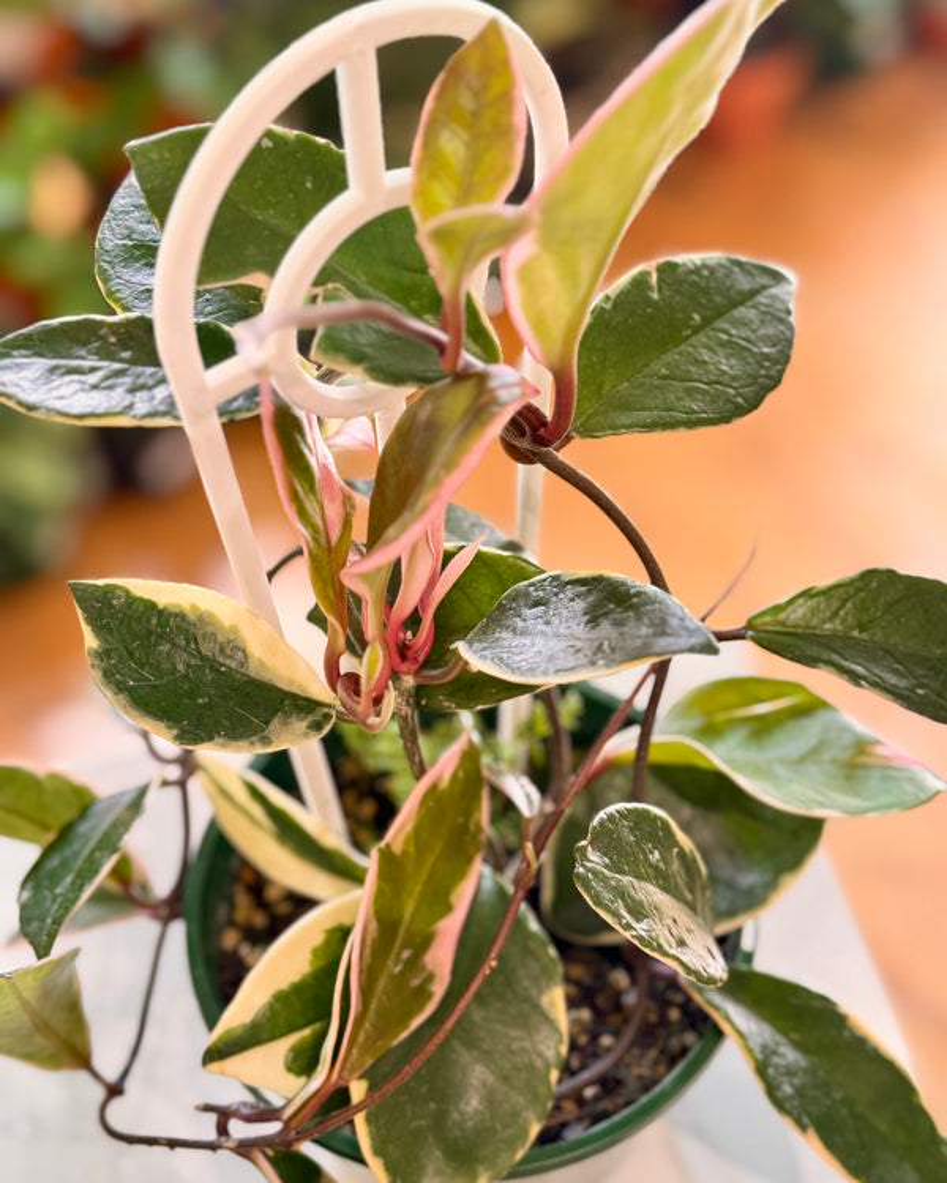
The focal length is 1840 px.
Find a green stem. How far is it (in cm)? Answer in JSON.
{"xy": [409, 731], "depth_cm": 43.8}
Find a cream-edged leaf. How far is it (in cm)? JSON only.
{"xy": [199, 668], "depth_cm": 40.0}
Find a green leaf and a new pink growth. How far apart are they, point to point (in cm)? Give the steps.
Green leaf: pixel (278, 224), depth ~ 37.9 cm
New pink growth: pixel (423, 597), depth ~ 40.9 cm
Offset in the image plane ~ 8.2 cm
Depth offset = 40.9 - 37.9 = 3.0 cm
Straight-line distance = sqrt(offset in the image plane**2 + depth offset**2) = sqrt(8.2**2 + 3.0**2) = 8.7 cm
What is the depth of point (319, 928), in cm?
47.3
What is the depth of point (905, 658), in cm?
40.4
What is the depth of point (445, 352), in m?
0.352
